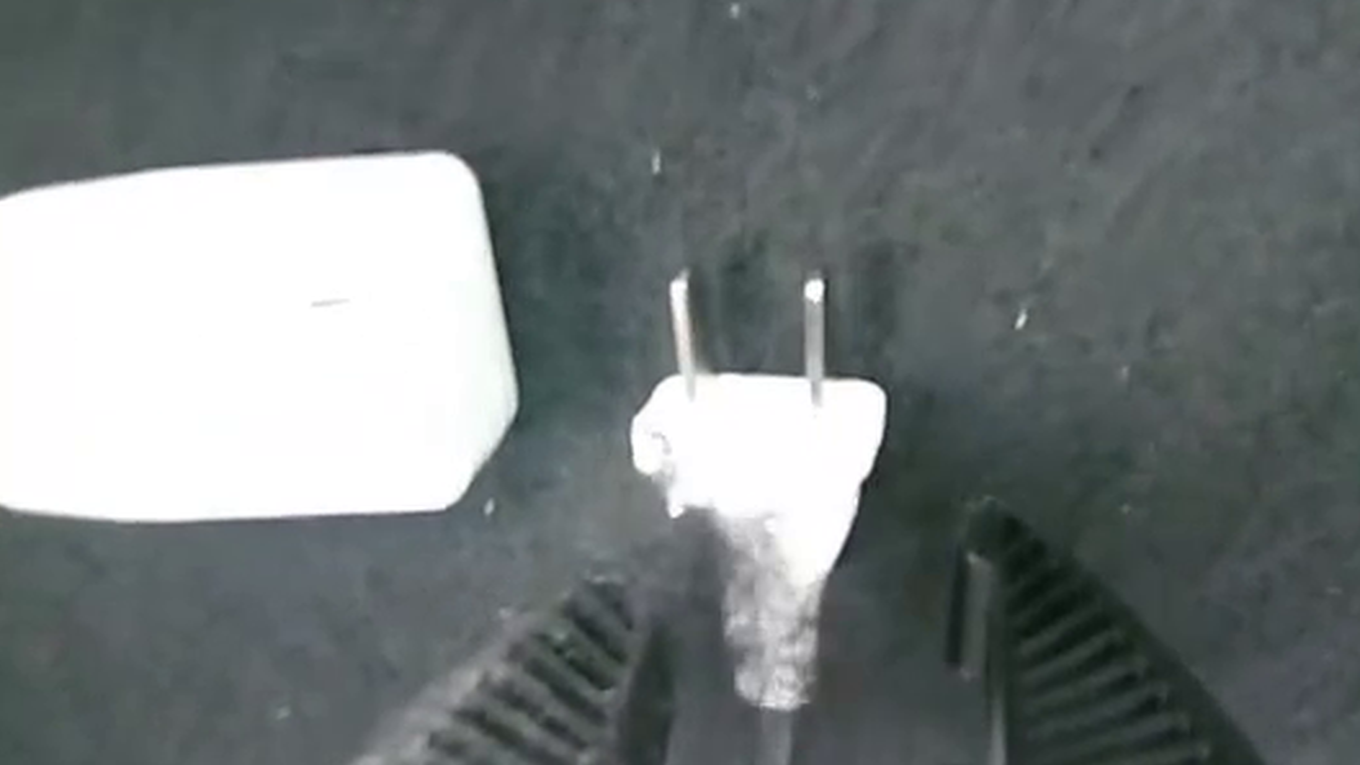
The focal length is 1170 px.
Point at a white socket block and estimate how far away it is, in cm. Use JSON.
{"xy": [230, 338], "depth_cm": 10.2}
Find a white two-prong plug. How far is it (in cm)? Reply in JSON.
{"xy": [774, 454], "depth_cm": 11.6}
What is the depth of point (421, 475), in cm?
10.6
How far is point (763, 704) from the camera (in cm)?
13.7
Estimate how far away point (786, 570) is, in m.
0.12
